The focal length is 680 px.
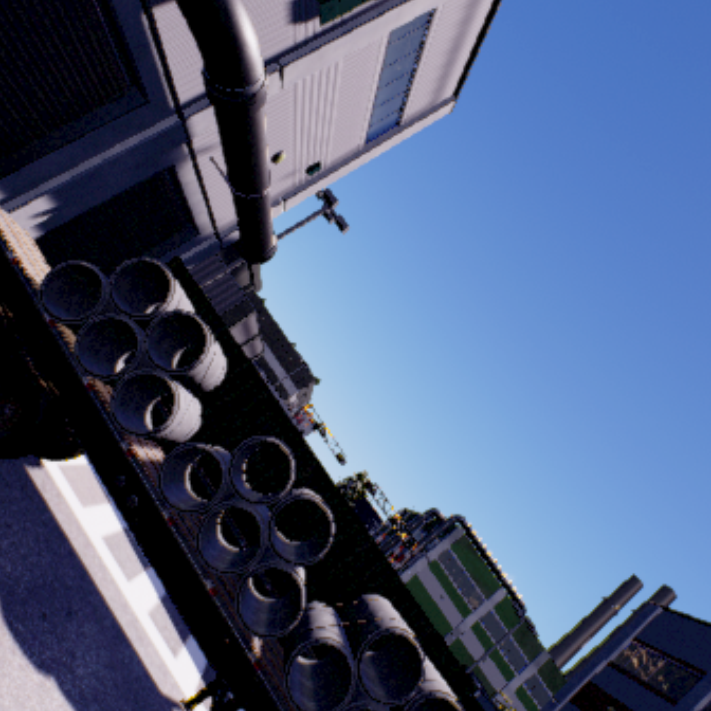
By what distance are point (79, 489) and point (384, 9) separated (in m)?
12.1

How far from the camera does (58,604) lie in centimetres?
856

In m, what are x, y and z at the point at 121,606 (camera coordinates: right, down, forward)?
(-3.35, 3.55, 10.57)

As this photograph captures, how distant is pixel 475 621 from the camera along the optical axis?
78657 millimetres

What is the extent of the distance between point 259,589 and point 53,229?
915 cm

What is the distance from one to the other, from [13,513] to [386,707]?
515cm

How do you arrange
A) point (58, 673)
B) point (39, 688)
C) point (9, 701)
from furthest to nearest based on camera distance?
point (58, 673), point (39, 688), point (9, 701)

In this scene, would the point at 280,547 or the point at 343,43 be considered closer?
the point at 280,547

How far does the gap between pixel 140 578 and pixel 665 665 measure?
3025 cm

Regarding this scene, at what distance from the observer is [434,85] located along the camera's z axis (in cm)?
2191

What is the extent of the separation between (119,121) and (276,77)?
369 centimetres

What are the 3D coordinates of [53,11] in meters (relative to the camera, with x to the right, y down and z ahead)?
(-4.68, -5.41, 10.26)

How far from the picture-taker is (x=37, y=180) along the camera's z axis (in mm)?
13601

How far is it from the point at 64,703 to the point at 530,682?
81.2 metres

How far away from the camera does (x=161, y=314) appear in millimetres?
9168

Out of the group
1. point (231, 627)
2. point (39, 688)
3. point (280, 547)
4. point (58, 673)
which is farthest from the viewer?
point (280, 547)

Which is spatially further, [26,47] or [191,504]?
[26,47]

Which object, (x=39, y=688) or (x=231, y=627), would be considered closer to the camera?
(x=39, y=688)

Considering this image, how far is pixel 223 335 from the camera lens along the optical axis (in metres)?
16.5

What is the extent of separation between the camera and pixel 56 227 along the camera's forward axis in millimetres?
15683

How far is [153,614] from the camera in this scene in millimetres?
11747

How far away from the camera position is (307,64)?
1524cm

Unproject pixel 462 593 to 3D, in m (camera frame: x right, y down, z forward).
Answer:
(12.31, 26.06, 79.14)
